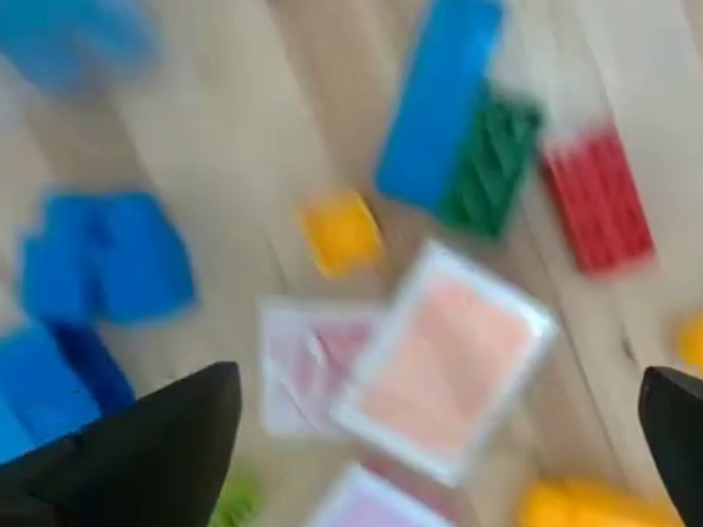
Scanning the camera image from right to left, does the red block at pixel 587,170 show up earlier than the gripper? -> Yes
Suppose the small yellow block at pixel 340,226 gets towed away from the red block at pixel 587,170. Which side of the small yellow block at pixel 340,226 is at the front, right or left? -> Left
